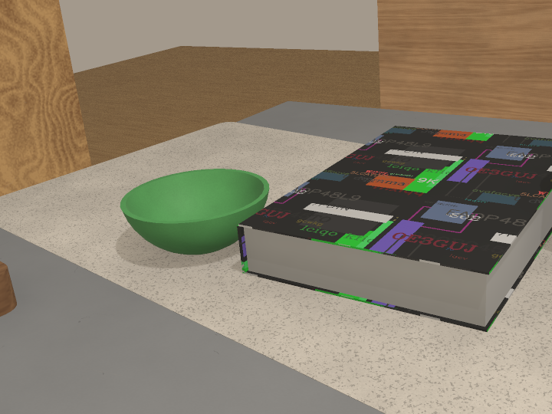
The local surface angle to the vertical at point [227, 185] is 25°.
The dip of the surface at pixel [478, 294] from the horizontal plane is 90°.
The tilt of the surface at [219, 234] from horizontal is 61°.
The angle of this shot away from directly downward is 68°.
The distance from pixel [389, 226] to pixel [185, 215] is 6 in.
